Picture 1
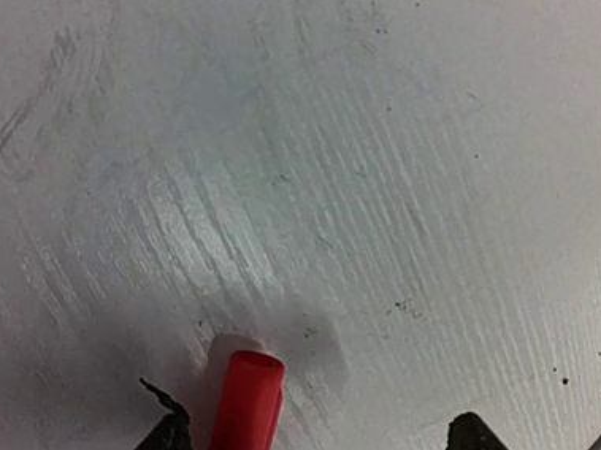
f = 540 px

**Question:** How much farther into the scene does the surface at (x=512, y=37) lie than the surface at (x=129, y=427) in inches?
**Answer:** 1.1 inches

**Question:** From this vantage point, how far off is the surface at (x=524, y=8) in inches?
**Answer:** 5.2 inches

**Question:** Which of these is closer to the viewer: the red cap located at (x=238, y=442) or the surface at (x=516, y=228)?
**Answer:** the red cap located at (x=238, y=442)

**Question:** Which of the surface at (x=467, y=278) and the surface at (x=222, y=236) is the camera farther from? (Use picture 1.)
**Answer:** the surface at (x=467, y=278)

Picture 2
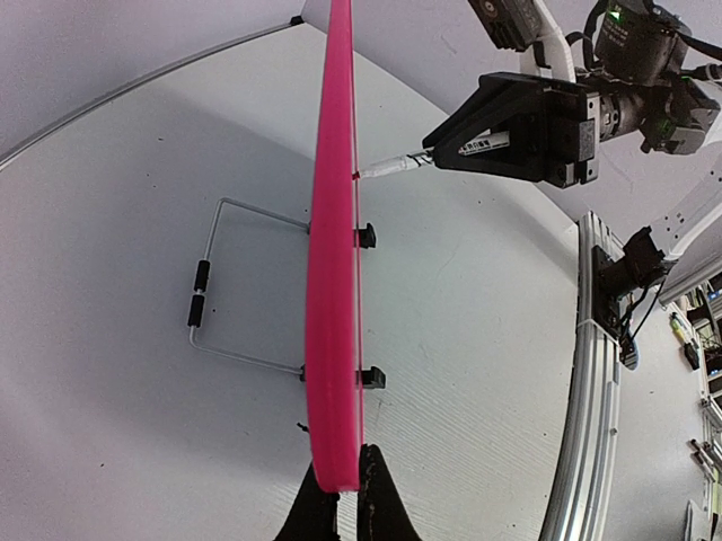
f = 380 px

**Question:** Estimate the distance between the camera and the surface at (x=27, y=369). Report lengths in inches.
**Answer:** 8.6 inches

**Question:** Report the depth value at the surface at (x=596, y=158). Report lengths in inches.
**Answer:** 8.3 inches

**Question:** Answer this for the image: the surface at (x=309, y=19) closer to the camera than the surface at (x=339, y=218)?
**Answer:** no

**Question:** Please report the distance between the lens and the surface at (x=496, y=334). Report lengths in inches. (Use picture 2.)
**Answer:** 17.3 inches

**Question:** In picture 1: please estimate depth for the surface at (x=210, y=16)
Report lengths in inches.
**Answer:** 3.8 inches

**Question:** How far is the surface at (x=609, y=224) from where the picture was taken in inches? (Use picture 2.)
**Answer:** 27.7 inches

